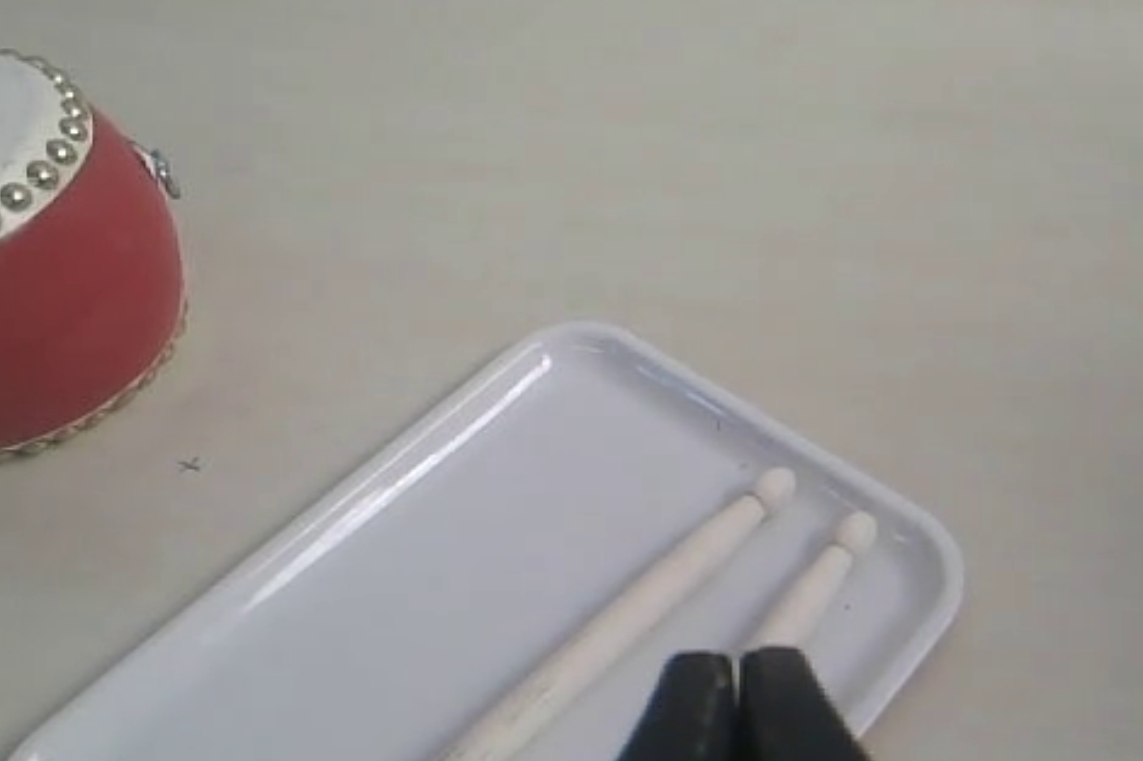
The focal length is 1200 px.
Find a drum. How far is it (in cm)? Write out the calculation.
Pixel: (64, 278)
Edges: (63, 74), (63, 438)
Size in the image = 438 − 74 = 364 px
Real size ≈ 13.0 cm
Depth = focal length × real size ÷ size in the image = 1200 × 13.0 ÷ 364 = 42.9 cm
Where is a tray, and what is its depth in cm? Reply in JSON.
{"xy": [278, 711], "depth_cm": 37.3}
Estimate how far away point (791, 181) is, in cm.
51.8
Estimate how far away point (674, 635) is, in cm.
38.0
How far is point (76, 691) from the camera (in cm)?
38.4
